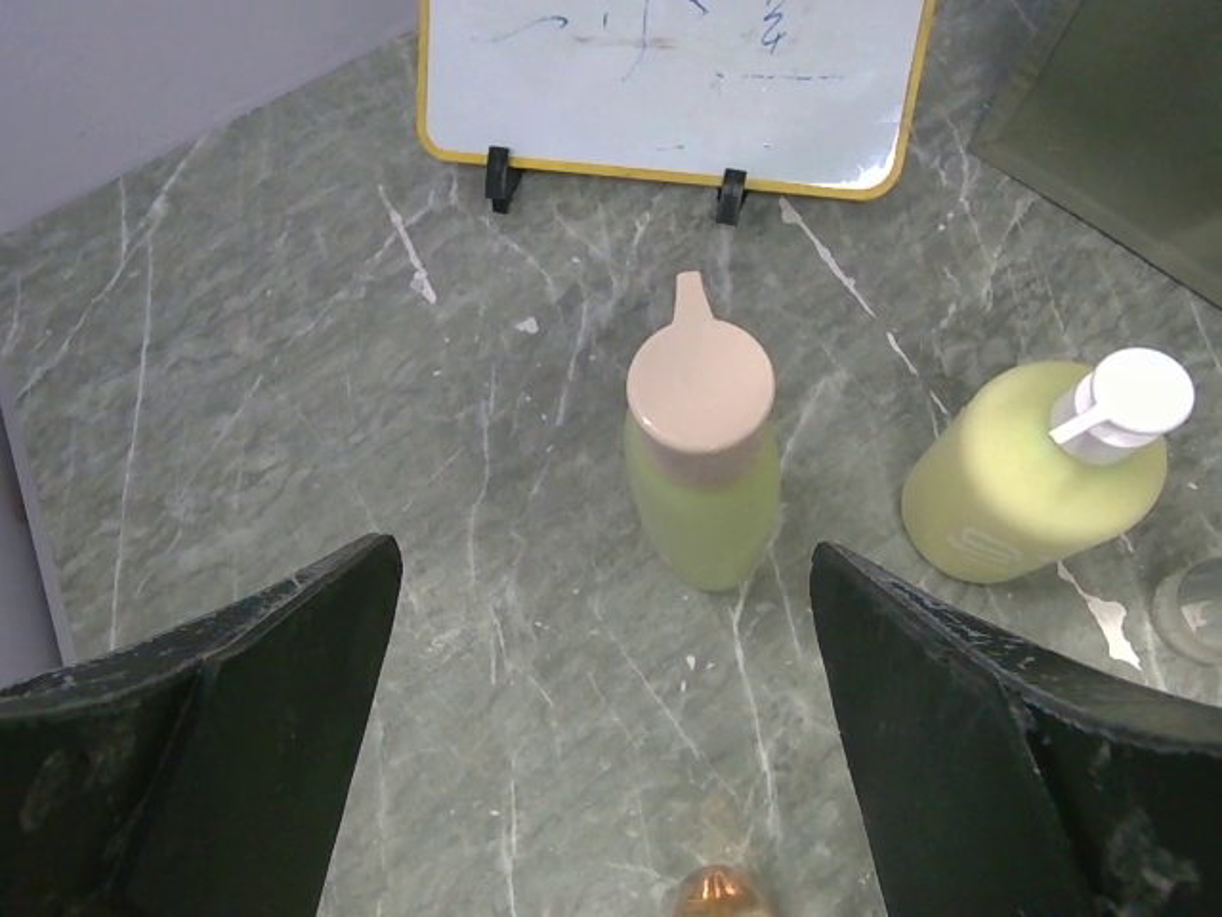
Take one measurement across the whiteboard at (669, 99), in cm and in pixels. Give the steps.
Actual span ≈ 29.8 cm
Edges: (419, 99), (913, 99)
Span in the image = 913 − 419 = 494 px
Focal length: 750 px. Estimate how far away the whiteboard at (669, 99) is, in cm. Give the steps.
Distance = focal length × actual span / span in the image = 750 × 29.8 / 494 = 45.2 cm
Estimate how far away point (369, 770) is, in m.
0.391
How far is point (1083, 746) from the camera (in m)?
0.064
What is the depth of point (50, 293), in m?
0.513
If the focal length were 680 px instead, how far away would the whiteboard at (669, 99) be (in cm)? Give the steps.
Distance = focal length × actual span / span in the image = 680 × 29.8 / 494 = 41.0 cm
